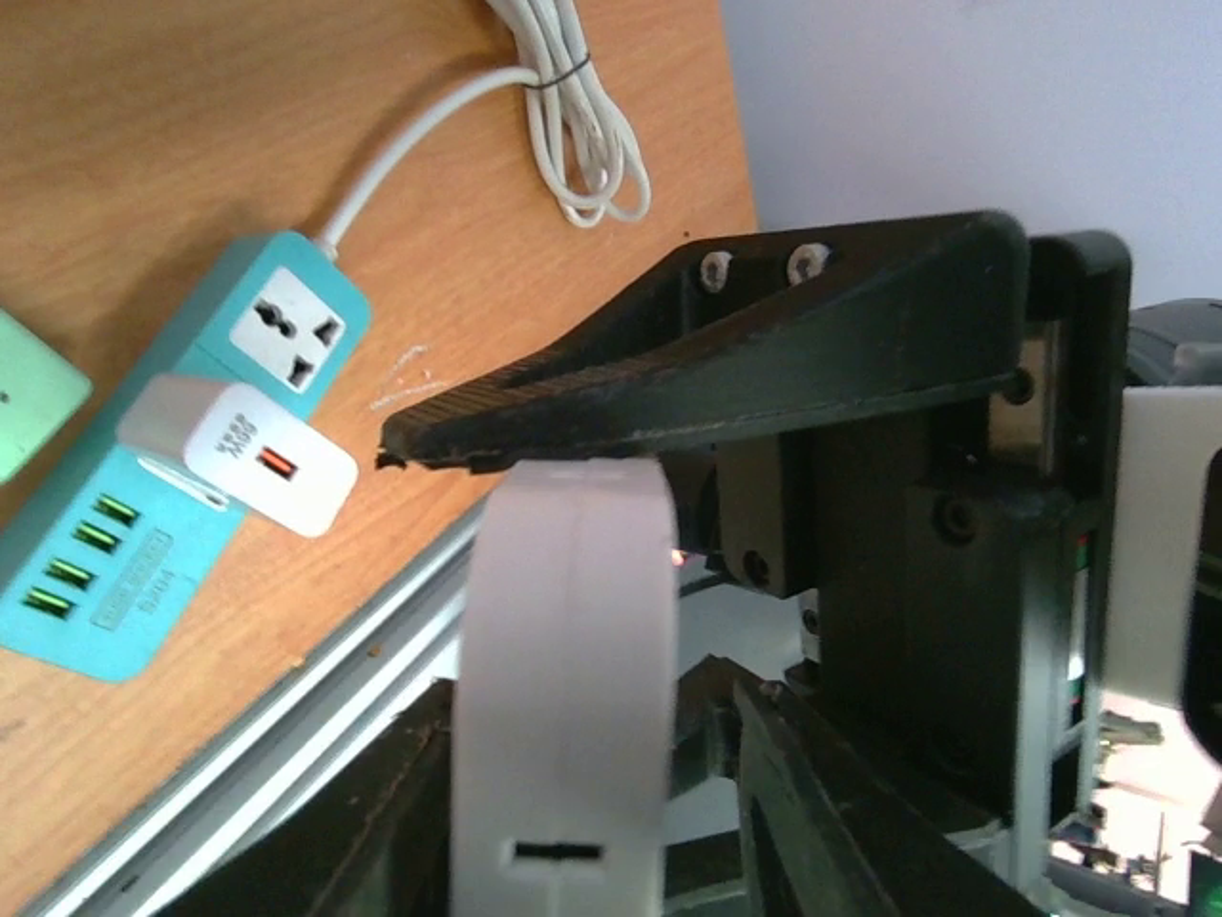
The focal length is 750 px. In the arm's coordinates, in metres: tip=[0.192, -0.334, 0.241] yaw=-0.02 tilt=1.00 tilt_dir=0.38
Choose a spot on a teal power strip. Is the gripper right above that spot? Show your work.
Teal power strip: at (107, 553)
Where the gripper would land: (33, 517)
Gap right in the picture ~ 0.017 m
Gap up in the picture ~ -0.013 m
Picture right, in the arm's axes = (cos(yaw), sin(yaw)) = (cos(-0.02), sin(-0.02)) = (1.000, -0.020)
Picture up, in the arm's axes = (-sin(yaw), cos(yaw)) = (0.020, 1.000)
Move = gap right * picture right + gap up * picture up = 0.017 * (1.000, -0.020) + (-0.013) * (0.020, 1.000) = (0.017, -0.013) m
Goal = tip + move = (0.192, -0.334) + (0.017, -0.013) = (0.209, -0.347) m
Distance to move = sqrt(0.017**2 + (-0.013)**2) = 0.021 m
Lined up (within 0.02 m)? 0.021 >= 0.02, so no
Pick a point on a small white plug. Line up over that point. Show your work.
Small white plug: at (218, 434)
Where the gripper would land: (33, 517)
Gap right in the picture ~ 0.027 m
Gap up in the picture ~ 0.027 m
Picture right, in the arm's axes = (cos(yaw), sin(yaw)) = (cos(-0.02), sin(-0.02)) = (1.000, -0.020)
Picture up, in the arm's axes = (-sin(yaw), cos(yaw)) = (0.020, 1.000)
Move = gap right * picture right + gap up * picture up = 0.027 * (1.000, -0.020) + 0.027 * (0.020, 1.000) = (0.028, 0.026) m
Goal = tip + move = (0.192, -0.334) + (0.028, 0.026) = (0.220, -0.308) m
Distance to move = sqrt(0.028**2 + 0.026**2) = 0.038 m
Already lined up (within 0.02 m)? 0.038 >= 0.02, so no
